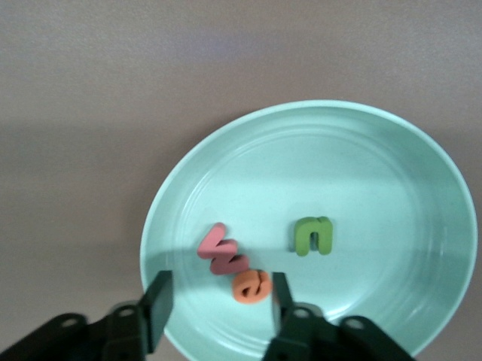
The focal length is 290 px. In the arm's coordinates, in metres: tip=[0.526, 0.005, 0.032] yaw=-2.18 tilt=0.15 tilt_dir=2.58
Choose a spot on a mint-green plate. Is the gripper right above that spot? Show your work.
Mint-green plate: at (347, 162)
Going straight down, the gripper lands at: (225, 264)
Error right in the image ≈ 0.075 m
Error up in the image ≈ 0.066 m
Image right, in the arm's axes = (cos(yaw), sin(yaw)) = (cos(-2.18), sin(-2.18)) = (-0.572, -0.820)
Image up, in the arm's axes = (-sin(yaw), cos(yaw)) = (0.820, -0.572)
Move = error right × image right + error up × image up = 0.075 × (-0.572, -0.820) + 0.066 × (0.820, -0.572) = (0.011, -0.099) m
New position = tip + move = (0.526, 0.005) + (0.011, -0.099) = (0.537, -0.094) m
Length of the move = √(0.011² + (-0.099)²) = 0.100 m
Lined up (within 0.02 m)? 0.100 ≥ 0.02, so no
